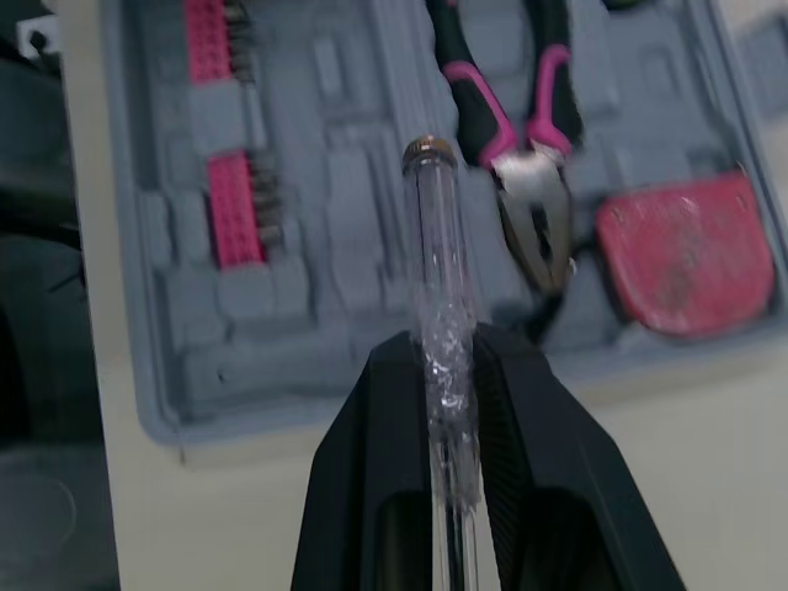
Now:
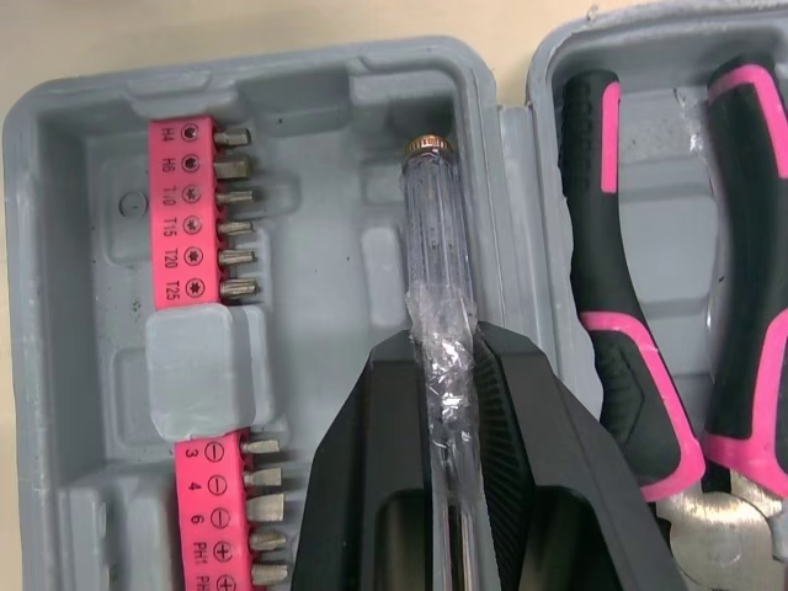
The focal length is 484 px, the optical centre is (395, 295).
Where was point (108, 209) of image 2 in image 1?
[158, 52]
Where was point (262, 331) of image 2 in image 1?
[257, 100]
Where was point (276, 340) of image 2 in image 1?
[266, 108]
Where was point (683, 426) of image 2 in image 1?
[500, 114]
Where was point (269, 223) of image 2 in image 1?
[257, 47]
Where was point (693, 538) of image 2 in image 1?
[515, 179]
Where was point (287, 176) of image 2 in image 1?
[268, 22]
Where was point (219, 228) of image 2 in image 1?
[229, 44]
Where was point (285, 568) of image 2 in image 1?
[276, 227]
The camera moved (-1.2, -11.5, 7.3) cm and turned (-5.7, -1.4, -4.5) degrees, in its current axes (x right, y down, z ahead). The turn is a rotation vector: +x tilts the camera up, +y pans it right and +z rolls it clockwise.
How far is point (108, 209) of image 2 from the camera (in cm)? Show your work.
In image 1: (158, 52)
Lens distortion: small
Corrected for the turn = (158, 52) rotated by (5.7, 1.4, 4.5) degrees = (182, -27)
Shift in y = -27 − 209 = -236 px
Pixels from centre = -27 − 295 = -322 px
Depth = (focal length × move down − pixels from centre × move ahead) / shift = (484 × (-11.5) − (-322) × 7.3) / (-236) = (-5566 − (-2350.6)) / (-236) = -3215.4 / (-236) = 13.6 cm
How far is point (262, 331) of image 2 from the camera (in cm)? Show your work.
In image 1: (257, 100)
Lens distortion: small
Corrected for the turn = (257, 100) rotated by (5.7, 1.4, 4.5) degrees = (282, 33)
Shift in y = 33 − 331 = -298 px
Pixels from centre = 33 − 295 = -262 px
Depth = (focal length × move down − pixels from centre × move ahead) / shift = (484 × (-11.5) − (-262) × 7.3) / (-298) = (-5566 − (-1912.6)) / (-298) = -3653.4 / (-298) = 12.3 cm
